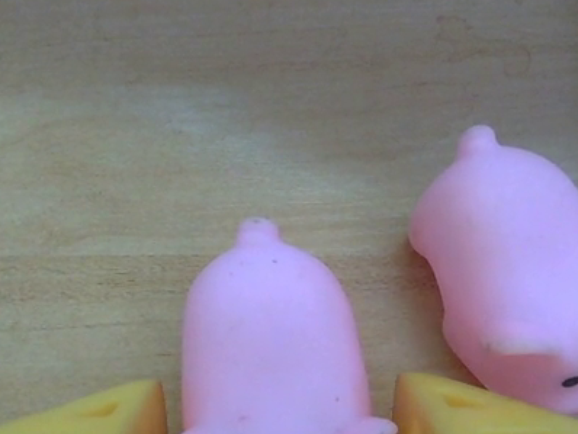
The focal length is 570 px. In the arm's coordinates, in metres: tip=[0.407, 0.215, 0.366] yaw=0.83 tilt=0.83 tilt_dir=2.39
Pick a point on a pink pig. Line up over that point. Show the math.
Pink pig: at (272, 333)
Going straight down, the gripper lands at: (279, 402)
Error right in the picture ≈ 0.000 m
Error up in the picture ≈ 0.008 m
Picture right, in the arm's axes = (cos(yaw), sin(yaw)) = (cos(0.83), sin(0.83)) = (0.675, 0.738)
Picture up, in the arm's axes = (-sin(yaw), cos(yaw)) = (-0.738, 0.675)
Move = error right * picture right + error up * picture up = 0.000 * (0.675, 0.738) + 0.008 * (-0.738, 0.675) = (-0.006, 0.005) m
New position = tip + move = (0.407, 0.215) + (-0.006, 0.005) = (0.401, 0.220) m
Distance to move = sqrt((-0.006)^2 + 0.005^2) = 0.008 m
Lined up before moving (within 0.02 m)? 0.008 < 0.02, so yes
